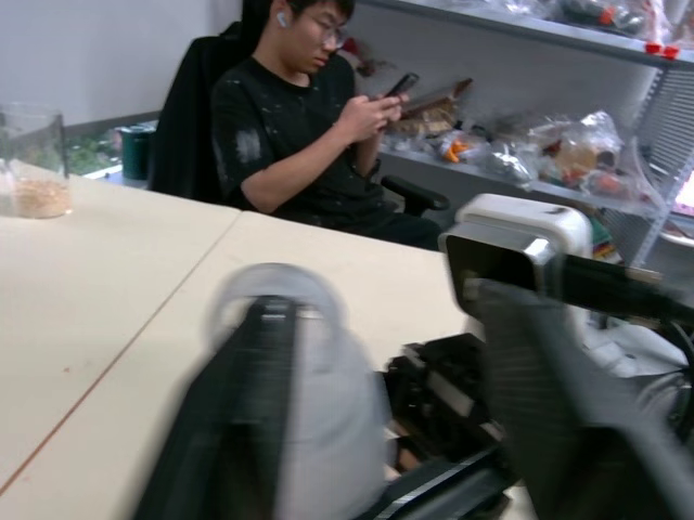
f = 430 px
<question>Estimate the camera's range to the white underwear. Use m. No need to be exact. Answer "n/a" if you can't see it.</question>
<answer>n/a</answer>
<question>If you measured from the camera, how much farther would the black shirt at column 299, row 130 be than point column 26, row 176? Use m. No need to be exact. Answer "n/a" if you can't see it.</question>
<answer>0.51 metres</answer>
